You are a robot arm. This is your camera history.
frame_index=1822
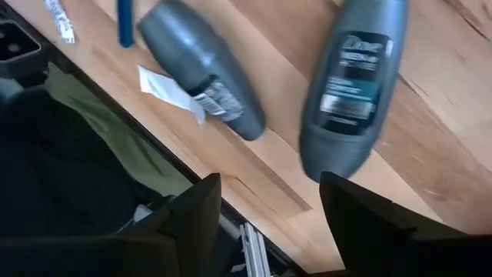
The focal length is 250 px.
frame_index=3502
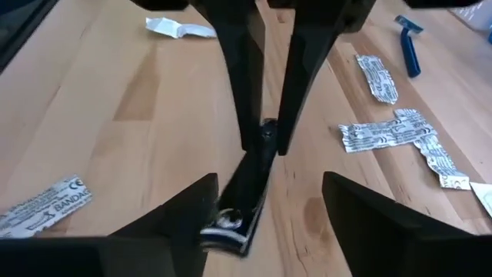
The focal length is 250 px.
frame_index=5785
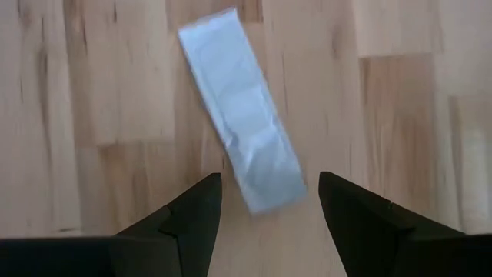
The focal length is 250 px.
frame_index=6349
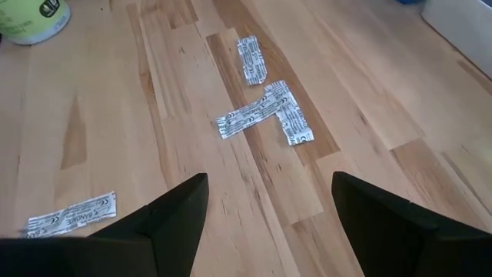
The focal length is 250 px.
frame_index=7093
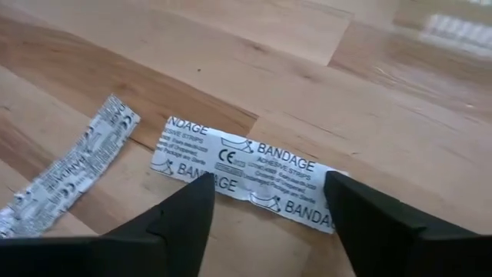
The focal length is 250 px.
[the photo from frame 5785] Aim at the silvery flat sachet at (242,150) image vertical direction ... up
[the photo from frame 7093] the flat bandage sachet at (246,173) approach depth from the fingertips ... 7 millimetres
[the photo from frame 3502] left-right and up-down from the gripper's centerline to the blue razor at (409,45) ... right by 191 millimetres, up by 56 millimetres
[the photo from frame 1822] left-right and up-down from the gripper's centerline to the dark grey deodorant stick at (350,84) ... right by 39 millimetres, up by 37 millimetres
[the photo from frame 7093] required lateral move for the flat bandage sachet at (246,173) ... left
